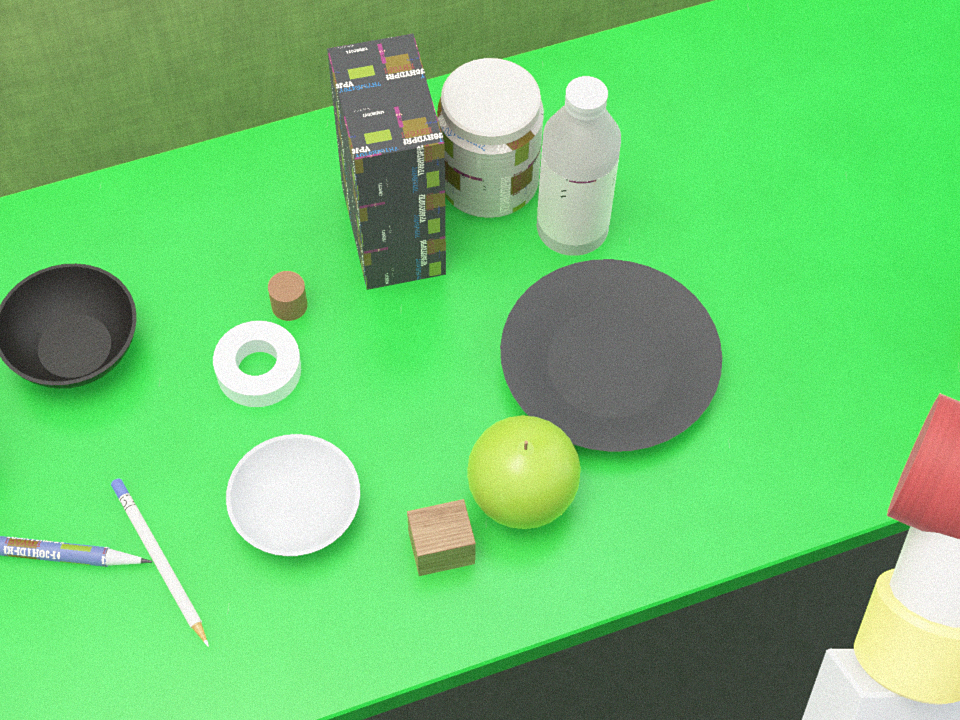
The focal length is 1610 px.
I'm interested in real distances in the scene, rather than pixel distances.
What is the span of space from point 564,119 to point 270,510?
0.357m

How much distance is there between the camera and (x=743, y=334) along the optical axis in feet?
4.129

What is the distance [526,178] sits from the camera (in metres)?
1.278

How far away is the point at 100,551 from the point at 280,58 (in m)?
0.620

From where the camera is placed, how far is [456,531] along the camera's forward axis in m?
1.132

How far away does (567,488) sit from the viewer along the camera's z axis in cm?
113.1

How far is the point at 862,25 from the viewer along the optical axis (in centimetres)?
141.6

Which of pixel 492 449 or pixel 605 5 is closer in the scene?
pixel 492 449

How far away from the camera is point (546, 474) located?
1.120 m

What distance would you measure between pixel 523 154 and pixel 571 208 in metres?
0.057

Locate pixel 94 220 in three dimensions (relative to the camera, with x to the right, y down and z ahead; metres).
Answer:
(-0.312, -0.113, 1.305)

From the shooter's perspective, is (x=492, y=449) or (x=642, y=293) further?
(x=642, y=293)

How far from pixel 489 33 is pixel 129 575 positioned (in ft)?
2.478

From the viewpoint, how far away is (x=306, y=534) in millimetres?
1166

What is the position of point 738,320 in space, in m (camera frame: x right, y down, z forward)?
(0.203, -0.031, 1.265)

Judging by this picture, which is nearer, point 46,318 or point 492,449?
point 492,449

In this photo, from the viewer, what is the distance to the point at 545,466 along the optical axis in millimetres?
1121

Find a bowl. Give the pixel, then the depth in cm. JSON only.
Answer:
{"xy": [293, 495], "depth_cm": 118.2}
